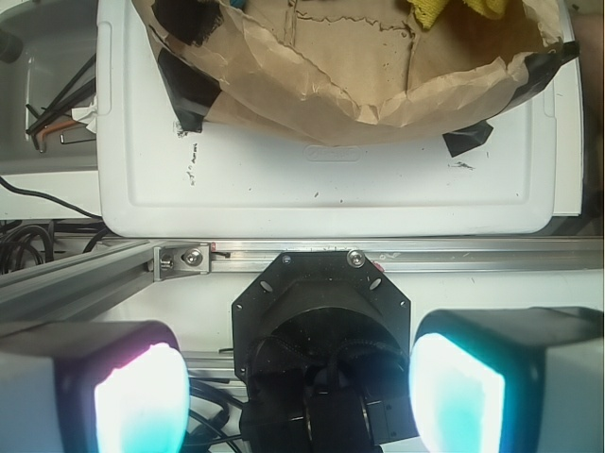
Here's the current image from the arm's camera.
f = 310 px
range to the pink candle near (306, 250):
Not in view
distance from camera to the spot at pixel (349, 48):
245 mm
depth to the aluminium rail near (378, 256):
266 mm
